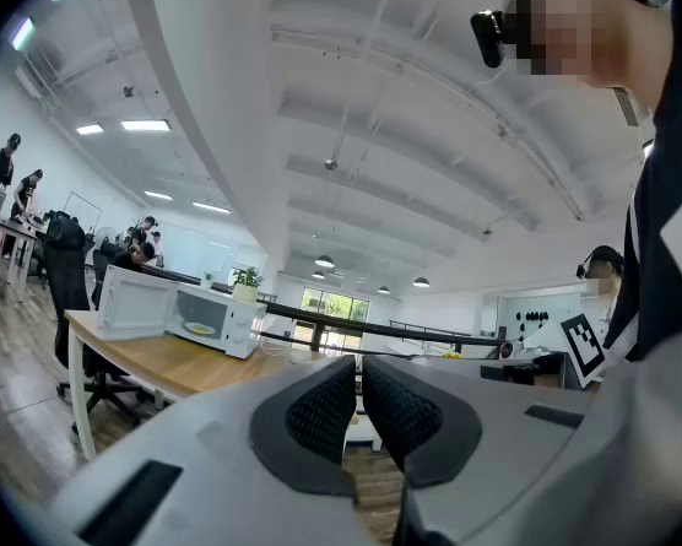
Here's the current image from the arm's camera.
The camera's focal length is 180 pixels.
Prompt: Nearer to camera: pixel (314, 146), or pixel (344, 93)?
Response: Pixel (344, 93)

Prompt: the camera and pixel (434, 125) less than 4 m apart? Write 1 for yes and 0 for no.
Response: 1

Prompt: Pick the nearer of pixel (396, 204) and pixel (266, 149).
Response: Pixel (266, 149)

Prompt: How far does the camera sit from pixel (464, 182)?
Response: 2.63 m

